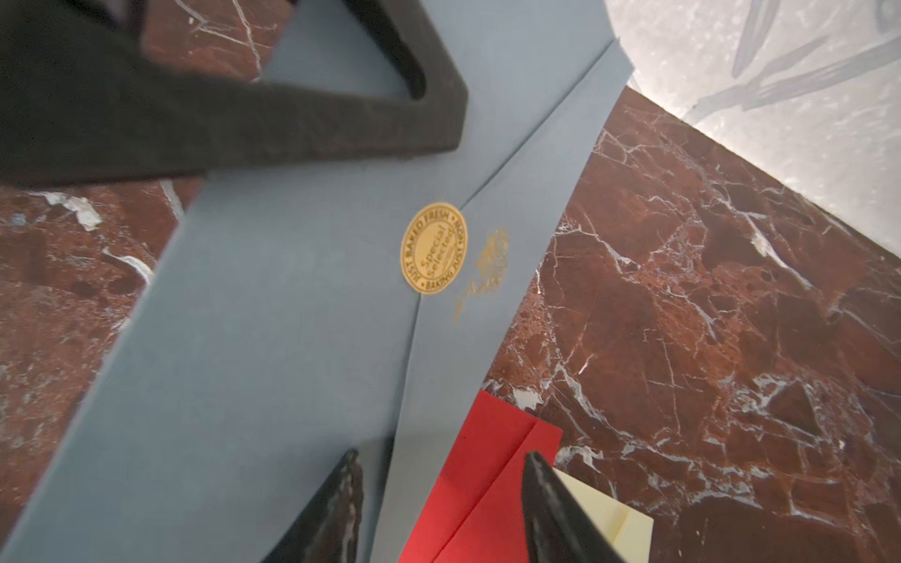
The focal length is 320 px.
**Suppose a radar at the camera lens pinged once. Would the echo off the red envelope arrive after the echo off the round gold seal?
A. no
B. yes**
B

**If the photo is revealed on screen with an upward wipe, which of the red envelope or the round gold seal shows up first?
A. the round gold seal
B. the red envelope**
B

